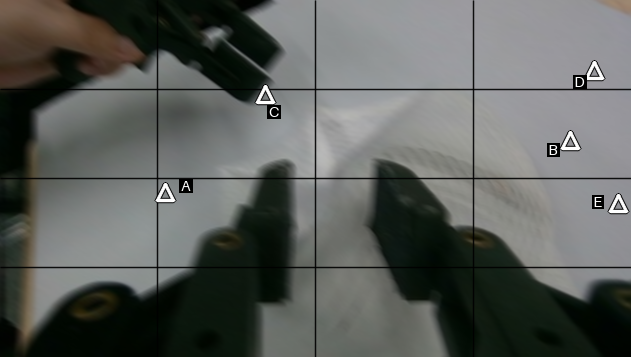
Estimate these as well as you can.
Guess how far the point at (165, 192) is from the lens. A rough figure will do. 26 cm.
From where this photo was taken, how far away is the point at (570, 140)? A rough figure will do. 21 cm.
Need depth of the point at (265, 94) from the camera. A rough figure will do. 30 cm.
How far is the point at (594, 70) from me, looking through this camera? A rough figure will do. 24 cm.
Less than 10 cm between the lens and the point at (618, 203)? No.
